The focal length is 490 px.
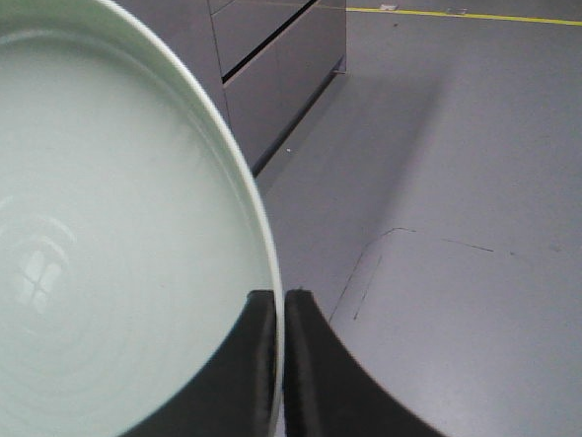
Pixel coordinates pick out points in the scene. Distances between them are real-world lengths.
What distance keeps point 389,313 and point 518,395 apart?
342mm

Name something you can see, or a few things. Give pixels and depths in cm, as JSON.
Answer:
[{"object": "mint-green plate", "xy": [96, 230], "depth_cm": 14.7}]

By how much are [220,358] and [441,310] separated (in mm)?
1376

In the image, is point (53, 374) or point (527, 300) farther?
point (527, 300)

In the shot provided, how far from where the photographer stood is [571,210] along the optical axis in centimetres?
165.6

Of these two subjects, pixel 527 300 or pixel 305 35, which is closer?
pixel 527 300

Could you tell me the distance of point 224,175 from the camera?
0.459 ft

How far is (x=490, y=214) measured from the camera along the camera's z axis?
1526 mm

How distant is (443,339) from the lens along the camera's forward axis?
1.31 m

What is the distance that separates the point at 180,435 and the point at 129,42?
106mm

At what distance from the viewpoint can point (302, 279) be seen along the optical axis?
150.1 cm

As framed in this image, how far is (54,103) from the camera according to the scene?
0.480 ft

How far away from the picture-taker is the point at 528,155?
1.91 m

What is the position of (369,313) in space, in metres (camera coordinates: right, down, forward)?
(0.204, 0.246, 1.284)

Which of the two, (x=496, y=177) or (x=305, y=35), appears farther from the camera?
(x=305, y=35)

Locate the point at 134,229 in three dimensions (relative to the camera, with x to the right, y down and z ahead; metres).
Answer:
(-0.047, 0.003, 0.145)

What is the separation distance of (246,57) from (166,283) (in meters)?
1.56

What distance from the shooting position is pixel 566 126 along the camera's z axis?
6.693ft
